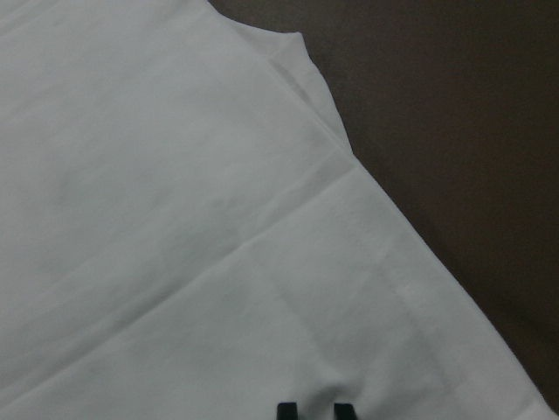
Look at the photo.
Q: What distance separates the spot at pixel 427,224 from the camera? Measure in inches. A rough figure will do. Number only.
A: 7
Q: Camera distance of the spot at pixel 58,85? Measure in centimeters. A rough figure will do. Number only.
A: 25
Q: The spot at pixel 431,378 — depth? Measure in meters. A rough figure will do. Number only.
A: 0.15
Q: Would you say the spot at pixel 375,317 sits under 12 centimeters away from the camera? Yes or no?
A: no
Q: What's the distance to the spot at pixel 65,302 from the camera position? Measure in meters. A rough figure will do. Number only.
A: 0.20
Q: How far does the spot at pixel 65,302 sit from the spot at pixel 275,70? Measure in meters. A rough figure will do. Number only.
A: 0.16
